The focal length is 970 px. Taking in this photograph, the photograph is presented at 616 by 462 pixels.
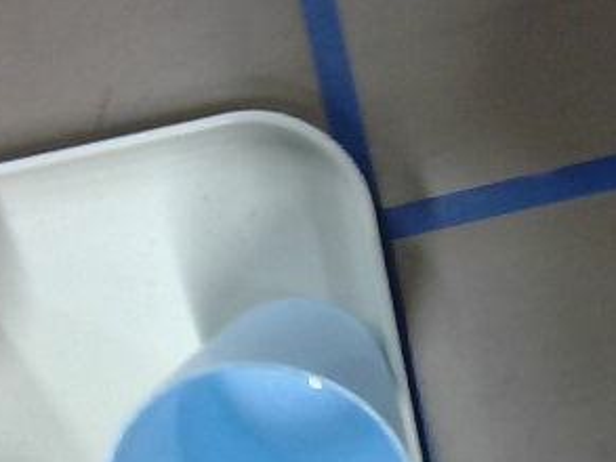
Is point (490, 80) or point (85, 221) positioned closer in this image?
point (490, 80)

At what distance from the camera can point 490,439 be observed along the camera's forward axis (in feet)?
1.011

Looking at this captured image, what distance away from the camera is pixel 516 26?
277 mm

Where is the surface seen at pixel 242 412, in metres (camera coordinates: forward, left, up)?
(0.306, 0.021, -0.058)

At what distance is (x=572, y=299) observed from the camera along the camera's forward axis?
0.964 feet

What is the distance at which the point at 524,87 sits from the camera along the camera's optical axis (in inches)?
11.04

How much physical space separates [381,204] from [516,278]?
1.84 inches

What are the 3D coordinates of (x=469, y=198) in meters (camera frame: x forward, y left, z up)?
(0.290, -0.048, 0.010)

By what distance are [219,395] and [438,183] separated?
94 mm

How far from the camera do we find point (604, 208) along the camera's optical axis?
286mm

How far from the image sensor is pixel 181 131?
0.287 metres

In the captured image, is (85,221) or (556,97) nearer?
(556,97)

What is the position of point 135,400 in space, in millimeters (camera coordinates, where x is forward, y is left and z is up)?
(316, 56, -55)

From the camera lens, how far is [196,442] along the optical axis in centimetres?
28.3

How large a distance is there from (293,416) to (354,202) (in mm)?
73

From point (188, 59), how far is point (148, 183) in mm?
38

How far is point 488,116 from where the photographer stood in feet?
0.930

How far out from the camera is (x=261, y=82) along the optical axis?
288mm

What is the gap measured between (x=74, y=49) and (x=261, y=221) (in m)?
0.073

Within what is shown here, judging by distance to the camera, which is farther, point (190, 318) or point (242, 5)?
point (190, 318)

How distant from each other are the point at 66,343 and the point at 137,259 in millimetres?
39
